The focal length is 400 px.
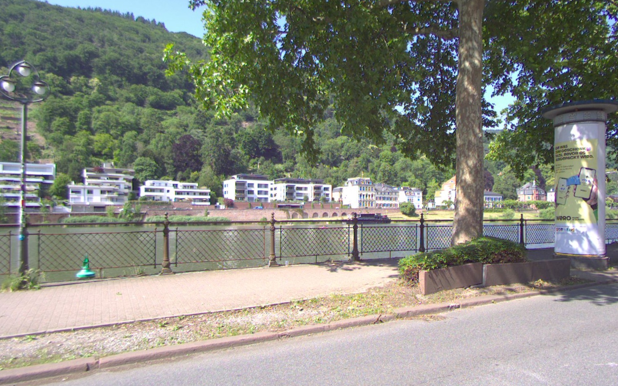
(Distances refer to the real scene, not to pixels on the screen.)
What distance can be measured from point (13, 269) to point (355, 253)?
297 inches

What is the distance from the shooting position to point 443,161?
16801 mm

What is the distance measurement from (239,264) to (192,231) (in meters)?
1.43

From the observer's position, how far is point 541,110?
11.3m

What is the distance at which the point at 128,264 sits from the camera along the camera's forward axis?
9.09 m

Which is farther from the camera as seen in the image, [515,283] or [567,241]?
[567,241]

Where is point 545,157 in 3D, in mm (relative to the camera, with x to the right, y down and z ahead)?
(11259, -1607, 18722)

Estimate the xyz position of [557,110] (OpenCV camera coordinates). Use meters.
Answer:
(7.07, -2.27, 11.19)

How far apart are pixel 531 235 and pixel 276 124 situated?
36.0ft

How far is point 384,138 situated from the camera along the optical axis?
1787 centimetres

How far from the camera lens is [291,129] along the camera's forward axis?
887cm

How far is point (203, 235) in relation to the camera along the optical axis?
9.32 m

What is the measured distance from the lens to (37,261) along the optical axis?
7.86m

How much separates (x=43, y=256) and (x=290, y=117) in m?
5.58

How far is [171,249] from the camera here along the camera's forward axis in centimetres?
922

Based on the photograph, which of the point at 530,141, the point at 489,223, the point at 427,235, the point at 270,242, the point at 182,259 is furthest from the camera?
the point at 530,141

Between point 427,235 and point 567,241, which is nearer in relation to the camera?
point 567,241

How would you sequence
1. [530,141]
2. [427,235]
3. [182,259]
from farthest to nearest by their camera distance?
[530,141], [427,235], [182,259]

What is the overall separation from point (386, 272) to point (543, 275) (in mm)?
3518

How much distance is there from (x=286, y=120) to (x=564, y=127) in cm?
761

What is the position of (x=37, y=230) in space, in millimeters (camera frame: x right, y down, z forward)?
(-5159, 692, 7938)

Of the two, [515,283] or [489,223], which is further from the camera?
[489,223]

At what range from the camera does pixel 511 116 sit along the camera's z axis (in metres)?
22.2
